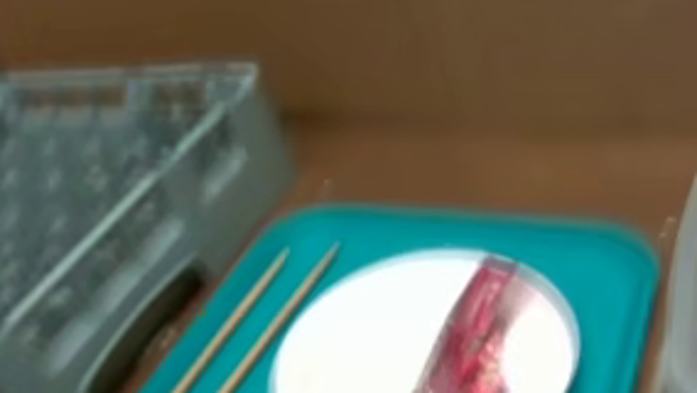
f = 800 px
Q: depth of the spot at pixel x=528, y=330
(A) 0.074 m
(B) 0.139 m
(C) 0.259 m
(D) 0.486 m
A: D
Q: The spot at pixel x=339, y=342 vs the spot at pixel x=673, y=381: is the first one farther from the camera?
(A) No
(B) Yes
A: B
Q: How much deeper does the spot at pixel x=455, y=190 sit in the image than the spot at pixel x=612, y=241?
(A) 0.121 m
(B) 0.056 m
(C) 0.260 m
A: A
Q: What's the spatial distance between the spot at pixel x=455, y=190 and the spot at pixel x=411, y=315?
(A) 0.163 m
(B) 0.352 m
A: A
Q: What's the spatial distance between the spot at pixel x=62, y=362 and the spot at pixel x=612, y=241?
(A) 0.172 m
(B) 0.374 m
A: B
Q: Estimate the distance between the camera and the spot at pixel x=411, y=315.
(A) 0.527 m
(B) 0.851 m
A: A
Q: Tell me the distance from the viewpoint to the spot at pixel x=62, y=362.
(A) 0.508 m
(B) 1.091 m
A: A
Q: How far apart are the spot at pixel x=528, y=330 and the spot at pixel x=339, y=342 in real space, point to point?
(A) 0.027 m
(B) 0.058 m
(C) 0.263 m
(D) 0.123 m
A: D
